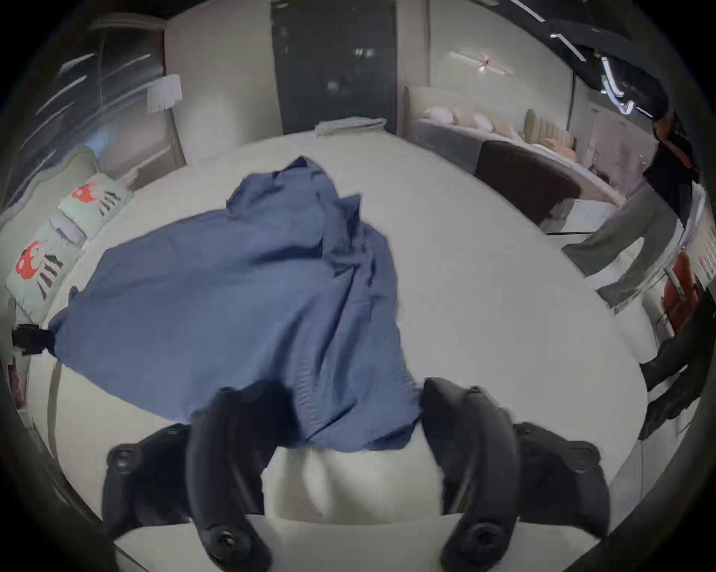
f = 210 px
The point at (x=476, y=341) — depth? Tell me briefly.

It's roughly 149 mm from the lens.

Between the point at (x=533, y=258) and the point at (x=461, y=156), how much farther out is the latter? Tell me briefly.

About 1227 mm further away.

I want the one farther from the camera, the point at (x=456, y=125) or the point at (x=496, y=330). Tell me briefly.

I'd go with the point at (x=456, y=125).

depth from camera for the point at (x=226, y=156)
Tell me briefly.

That's 721 mm.

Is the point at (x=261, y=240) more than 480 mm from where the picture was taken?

no

